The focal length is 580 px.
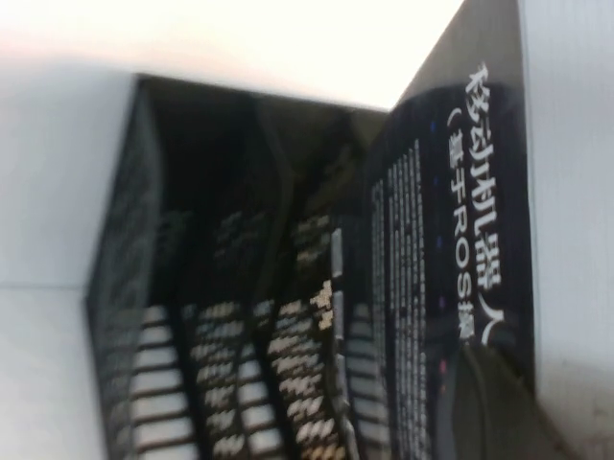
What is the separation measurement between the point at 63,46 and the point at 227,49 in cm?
11.7

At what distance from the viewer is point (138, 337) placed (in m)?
0.41

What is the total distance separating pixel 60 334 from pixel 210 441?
0.597 feet

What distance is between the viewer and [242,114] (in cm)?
47.4

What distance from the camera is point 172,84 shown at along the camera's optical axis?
0.44 meters

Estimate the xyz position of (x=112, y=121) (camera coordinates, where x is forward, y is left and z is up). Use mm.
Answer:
(466, 152, 93)

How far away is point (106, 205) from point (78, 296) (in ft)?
0.43

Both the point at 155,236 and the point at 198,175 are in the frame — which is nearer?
the point at 155,236

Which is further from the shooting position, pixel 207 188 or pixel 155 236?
pixel 207 188

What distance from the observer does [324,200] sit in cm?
56.6

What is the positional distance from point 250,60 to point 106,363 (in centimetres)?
28.2

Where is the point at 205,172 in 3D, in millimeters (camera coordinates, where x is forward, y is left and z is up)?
(508, 85, 58)

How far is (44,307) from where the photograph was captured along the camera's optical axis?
57.9 centimetres

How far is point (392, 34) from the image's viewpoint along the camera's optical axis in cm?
48.6

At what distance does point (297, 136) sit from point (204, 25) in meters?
0.13

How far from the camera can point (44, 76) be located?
421mm

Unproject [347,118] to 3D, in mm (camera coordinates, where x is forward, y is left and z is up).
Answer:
(520, -40, 108)

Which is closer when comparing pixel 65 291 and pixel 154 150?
pixel 154 150

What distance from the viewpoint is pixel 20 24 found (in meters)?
0.39

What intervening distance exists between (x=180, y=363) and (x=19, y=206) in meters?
0.20

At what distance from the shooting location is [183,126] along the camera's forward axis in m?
0.47
